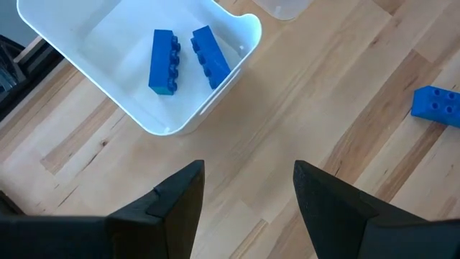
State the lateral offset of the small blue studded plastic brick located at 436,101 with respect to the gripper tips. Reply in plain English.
Taken left-right from the claw, the small blue studded plastic brick located at 436,101 is located 216 mm right.
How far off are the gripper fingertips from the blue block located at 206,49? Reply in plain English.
Measured at the fingertips, my distance to the blue block located at 206,49 is 181 mm.
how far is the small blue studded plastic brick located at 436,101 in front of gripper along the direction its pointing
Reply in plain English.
Ignoring sideways offset, the small blue studded plastic brick located at 436,101 is ahead of the fingertips along the gripper's pointing direction by 156 mm.
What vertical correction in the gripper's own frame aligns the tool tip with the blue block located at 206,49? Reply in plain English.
In the end effector's frame, the vertical correction needed to align with the blue block located at 206,49 is 53 mm up.
